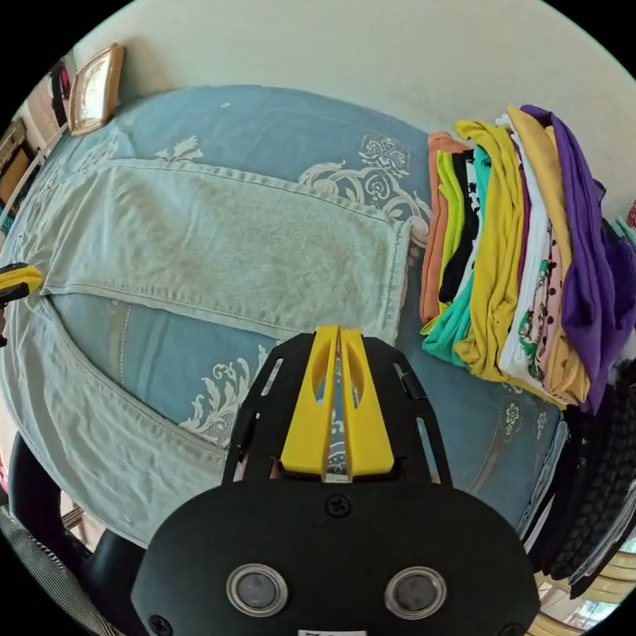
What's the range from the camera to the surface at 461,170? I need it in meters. Around 0.223 metres.
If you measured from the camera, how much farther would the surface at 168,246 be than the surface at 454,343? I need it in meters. Around 0.083 metres.
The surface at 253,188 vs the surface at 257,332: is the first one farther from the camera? Yep.
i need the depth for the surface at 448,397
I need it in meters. Around 0.231 metres.
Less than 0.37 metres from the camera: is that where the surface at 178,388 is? Yep.
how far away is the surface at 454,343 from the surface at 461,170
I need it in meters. Around 0.249 metres.
